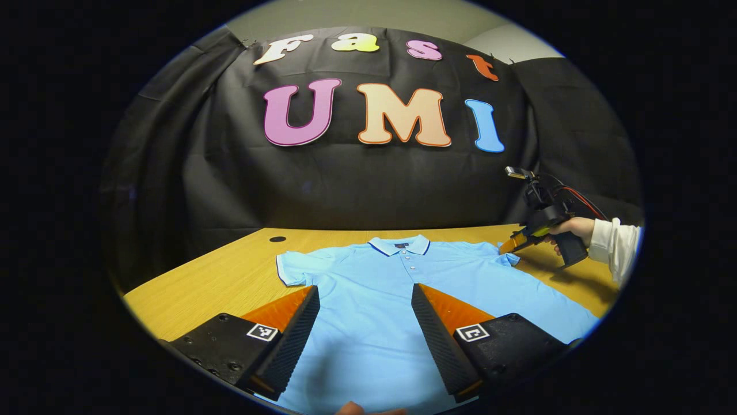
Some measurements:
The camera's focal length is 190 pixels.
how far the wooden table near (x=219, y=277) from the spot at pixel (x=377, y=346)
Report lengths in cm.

30.8 cm

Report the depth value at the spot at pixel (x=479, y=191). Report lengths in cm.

61.5 cm

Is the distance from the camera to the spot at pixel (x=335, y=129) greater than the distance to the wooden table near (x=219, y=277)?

yes

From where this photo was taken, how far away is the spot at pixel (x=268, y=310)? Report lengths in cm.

8.8 cm

